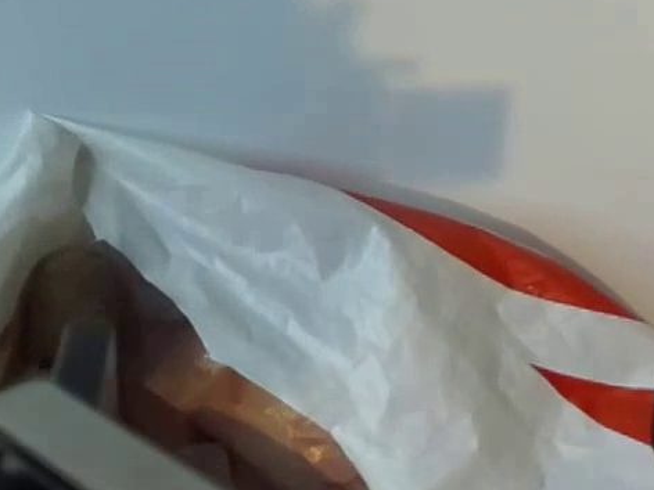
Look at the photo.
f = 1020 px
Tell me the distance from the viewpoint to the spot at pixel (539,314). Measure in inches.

11.8 inches

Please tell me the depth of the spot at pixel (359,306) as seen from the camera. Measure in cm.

28.6 centimeters

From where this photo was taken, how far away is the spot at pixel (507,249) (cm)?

31.4 centimeters

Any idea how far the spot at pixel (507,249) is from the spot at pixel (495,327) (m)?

0.028 meters

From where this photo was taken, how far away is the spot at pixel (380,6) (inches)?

12.7 inches

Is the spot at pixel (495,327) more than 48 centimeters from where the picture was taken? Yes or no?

no

